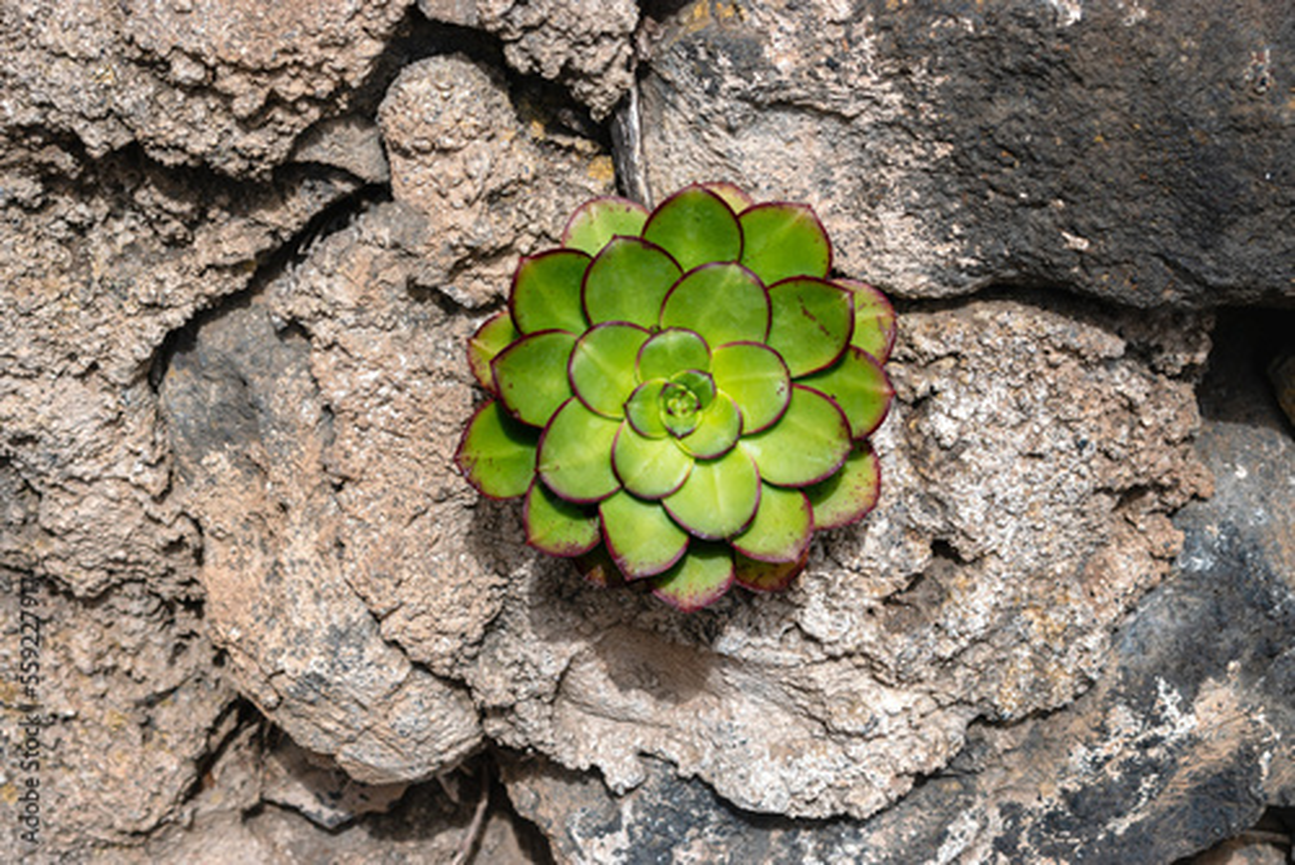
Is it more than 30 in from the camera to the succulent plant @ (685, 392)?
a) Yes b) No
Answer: b) No
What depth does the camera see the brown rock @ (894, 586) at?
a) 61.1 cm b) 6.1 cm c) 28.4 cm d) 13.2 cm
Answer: a) 61.1 cm
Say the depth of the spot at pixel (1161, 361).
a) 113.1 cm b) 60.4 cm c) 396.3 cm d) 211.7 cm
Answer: b) 60.4 cm
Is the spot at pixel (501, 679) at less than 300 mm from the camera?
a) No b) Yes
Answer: a) No
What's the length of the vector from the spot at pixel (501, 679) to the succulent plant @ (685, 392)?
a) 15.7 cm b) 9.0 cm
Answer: a) 15.7 cm
